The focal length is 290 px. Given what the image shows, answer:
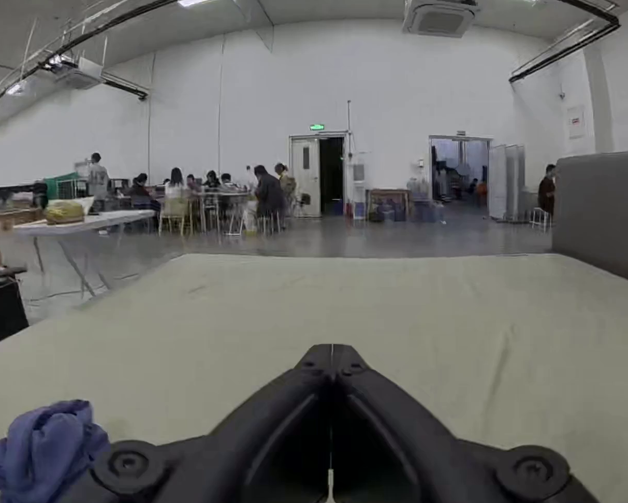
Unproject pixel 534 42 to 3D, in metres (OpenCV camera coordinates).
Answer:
(6.306, -5.882, 5.307)

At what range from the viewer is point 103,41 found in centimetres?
523.6

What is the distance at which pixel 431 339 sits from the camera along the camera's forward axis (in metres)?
0.609

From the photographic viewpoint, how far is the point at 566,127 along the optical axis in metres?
5.713

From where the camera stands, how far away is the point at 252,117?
7.019m

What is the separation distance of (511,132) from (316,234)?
597.7 centimetres

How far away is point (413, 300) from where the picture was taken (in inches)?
32.82

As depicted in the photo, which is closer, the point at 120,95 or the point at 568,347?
the point at 568,347

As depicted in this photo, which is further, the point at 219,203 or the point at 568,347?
the point at 219,203

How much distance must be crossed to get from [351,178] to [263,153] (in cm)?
235.4

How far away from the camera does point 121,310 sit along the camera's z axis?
769 millimetres

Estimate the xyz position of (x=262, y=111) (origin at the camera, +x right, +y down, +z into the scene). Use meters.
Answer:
(-1.388, -3.578, 6.959)

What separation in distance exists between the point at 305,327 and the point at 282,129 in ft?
23.424

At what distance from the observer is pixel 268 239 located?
482.8 cm

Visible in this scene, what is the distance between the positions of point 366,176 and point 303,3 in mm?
4667

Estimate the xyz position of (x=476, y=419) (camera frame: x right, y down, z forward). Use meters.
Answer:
(0.239, 0.263, 0.358)

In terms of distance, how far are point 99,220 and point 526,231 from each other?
644.3cm

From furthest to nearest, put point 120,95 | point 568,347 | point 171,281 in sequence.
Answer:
point 120,95 → point 171,281 → point 568,347

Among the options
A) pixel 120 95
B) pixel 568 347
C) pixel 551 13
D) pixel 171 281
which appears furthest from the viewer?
pixel 120 95

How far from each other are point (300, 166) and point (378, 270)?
6.542 meters

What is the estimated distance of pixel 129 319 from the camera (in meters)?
0.714

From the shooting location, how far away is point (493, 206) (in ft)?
20.846

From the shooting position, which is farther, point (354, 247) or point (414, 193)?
point (414, 193)
